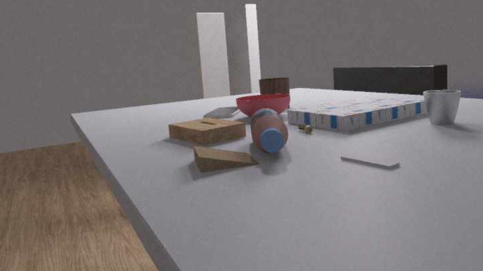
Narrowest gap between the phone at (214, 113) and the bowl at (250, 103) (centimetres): 3 cm
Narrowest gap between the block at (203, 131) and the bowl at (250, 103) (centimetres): 10 cm
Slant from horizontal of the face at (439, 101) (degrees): 81°
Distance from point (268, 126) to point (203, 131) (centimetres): 15 cm
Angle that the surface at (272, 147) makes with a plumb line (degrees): 0°
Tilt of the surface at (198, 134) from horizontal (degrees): 90°
